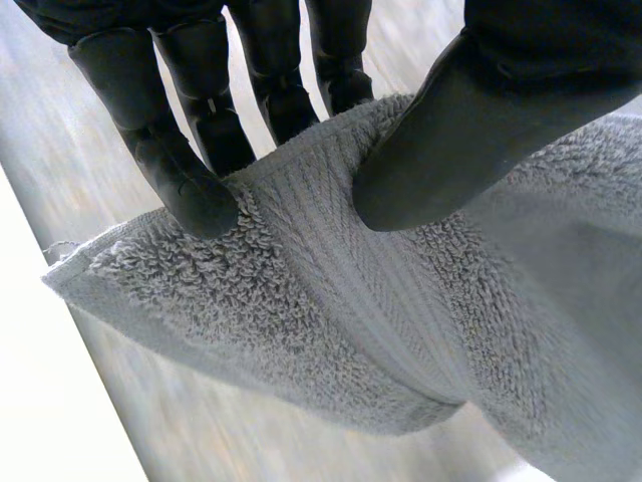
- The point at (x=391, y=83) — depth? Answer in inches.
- approximately 23 inches
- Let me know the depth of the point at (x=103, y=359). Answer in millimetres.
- approximately 532 millimetres
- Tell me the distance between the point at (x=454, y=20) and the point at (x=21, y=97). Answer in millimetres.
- approximately 683 millimetres
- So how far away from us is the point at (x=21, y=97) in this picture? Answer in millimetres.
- approximately 604 millimetres
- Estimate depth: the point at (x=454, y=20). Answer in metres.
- approximately 0.61 metres
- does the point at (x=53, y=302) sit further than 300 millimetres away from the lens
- yes
